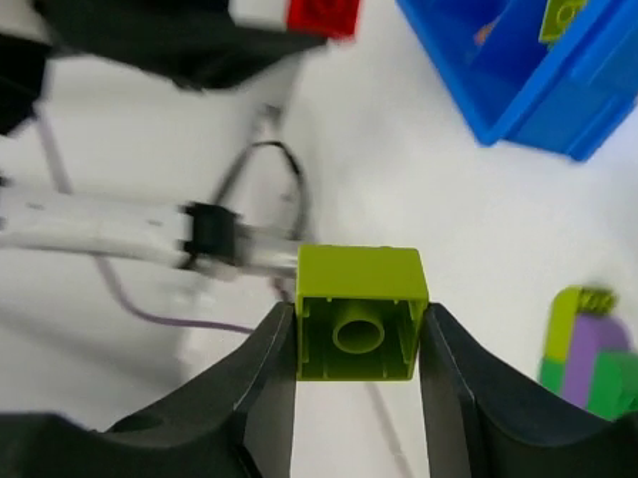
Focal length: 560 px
estimated depth of the point at [432, 111] ... 53.7 centimetres
measured depth of the point at [398, 44] ... 61.3 centimetres
the yellow-green lego near [361, 313] depth value ... 13.8 centimetres
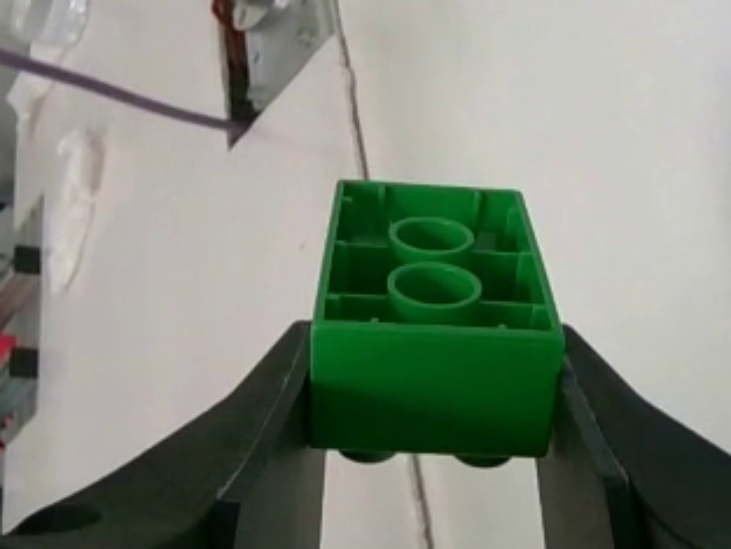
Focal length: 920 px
estimated depth of the green brick near [433, 323] ... 12.8 centimetres
measured depth of the point at [204, 258] ... 62.7 centimetres
the point at [486, 452] depth value ... 12.6 centimetres
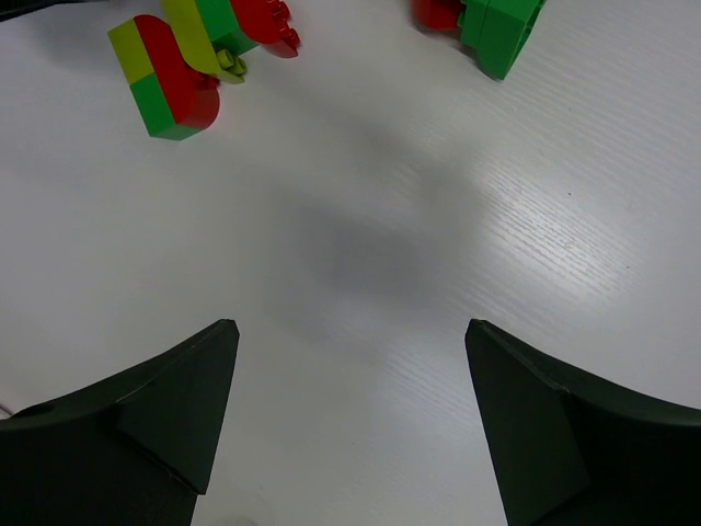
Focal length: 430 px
estimated depth of the point at [398, 321] ... 28.1 centimetres
measured depth of the white tabletop near [363, 252] ... 27.6 centimetres
the point at [464, 135] depth value ... 25.0 centimetres
